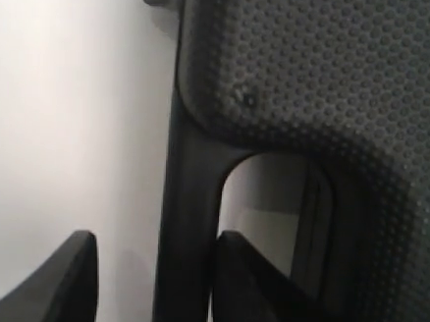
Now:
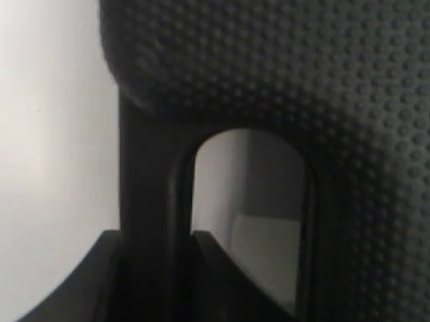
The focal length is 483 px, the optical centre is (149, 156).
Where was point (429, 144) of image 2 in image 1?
moved
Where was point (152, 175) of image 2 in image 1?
moved
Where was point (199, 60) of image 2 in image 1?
moved
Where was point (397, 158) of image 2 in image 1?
moved
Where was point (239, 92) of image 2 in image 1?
moved
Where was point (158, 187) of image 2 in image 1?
moved
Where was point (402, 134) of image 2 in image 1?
moved
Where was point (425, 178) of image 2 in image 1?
moved
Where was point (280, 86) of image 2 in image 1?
moved
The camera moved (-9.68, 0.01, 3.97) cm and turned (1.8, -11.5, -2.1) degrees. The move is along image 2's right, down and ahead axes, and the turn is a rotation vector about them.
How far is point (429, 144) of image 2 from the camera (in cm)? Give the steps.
Same point in image 1: it moved, so can't triangulate
Depth by eye: about 6.7 cm
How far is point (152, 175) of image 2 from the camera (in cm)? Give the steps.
Same point in image 1: it moved, so can't triangulate
Depth by eye: about 8.8 cm
